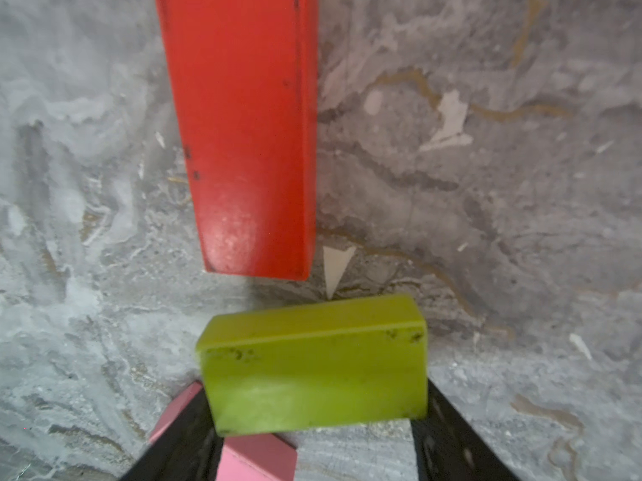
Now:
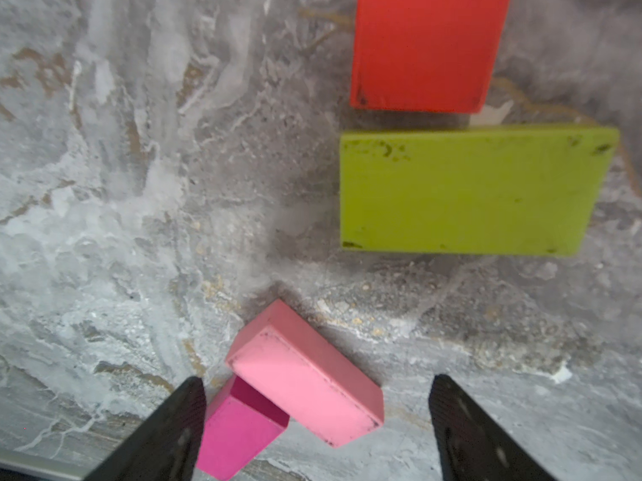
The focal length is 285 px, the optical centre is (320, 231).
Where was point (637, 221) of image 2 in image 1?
[476, 333]
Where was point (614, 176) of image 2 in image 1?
[449, 302]
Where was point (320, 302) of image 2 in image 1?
hidden
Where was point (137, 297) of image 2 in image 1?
[75, 377]
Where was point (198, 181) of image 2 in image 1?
[110, 294]
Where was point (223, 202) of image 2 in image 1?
[134, 309]
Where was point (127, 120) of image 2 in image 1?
[41, 248]
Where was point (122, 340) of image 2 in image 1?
[68, 409]
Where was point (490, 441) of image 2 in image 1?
on the gripper
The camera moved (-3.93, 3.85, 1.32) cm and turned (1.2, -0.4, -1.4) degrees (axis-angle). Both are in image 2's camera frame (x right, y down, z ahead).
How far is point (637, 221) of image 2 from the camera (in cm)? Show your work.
In image 1: (476, 333)
Lens distortion: small, but non-square pixels can throw off triangulation
Estimated depth ≈ 8.3 cm
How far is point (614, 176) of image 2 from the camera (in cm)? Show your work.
In image 1: (449, 302)
Lens distortion: small
With the camera's turn undone = (449, 302) rotated by (-1.2, 0.4, 1.4) degrees = (450, 312)
Disparity in x = 450 - 614 = -164 px
Pixels from centre = 450 - 320 = 130 px
Depth = (focal length * move right - pixels from centre * move ahead) / disparity = (285 * (-3.93) - 130 * 1.32) / (-164) = (-1120.05 - 171.6) / (-164) = -1291.65 / (-164) = 7.9 cm
